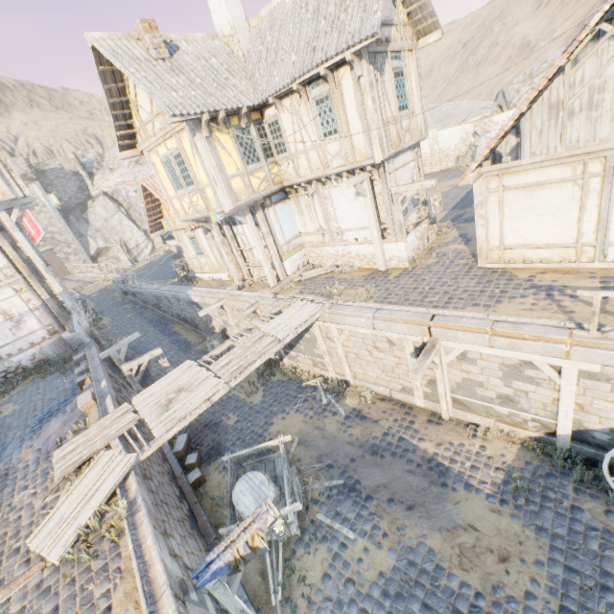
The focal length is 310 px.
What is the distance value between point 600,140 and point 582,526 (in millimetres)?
8370

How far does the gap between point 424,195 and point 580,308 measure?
25.3ft

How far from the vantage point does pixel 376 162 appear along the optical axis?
400 inches

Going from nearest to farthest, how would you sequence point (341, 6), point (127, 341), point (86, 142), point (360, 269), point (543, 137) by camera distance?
point (543, 137) → point (341, 6) → point (360, 269) → point (127, 341) → point (86, 142)

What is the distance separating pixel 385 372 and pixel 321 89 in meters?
9.51

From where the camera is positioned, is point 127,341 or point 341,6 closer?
point 341,6

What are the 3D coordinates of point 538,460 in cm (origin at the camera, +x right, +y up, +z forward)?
(580, -383, 768)

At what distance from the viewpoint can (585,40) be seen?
6332 millimetres

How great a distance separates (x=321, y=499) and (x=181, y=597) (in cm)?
448

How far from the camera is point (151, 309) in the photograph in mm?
23484

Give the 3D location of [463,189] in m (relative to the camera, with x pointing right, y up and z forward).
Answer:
(9.75, 7.30, 19.08)

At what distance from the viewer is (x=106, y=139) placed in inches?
2835

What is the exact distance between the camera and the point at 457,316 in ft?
27.1

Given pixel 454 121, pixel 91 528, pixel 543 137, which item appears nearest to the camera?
pixel 91 528

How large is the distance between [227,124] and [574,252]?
1152cm

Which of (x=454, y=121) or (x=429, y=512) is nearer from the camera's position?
(x=429, y=512)

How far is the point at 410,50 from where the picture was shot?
10.6 metres

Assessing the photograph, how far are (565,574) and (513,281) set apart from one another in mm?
6656

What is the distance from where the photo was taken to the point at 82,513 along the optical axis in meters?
6.23

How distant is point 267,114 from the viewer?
11.7 metres

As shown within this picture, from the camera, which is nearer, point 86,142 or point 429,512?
point 429,512

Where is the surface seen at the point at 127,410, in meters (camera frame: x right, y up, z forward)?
(-5.14, -2.95, 8.77)

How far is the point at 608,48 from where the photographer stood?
623cm
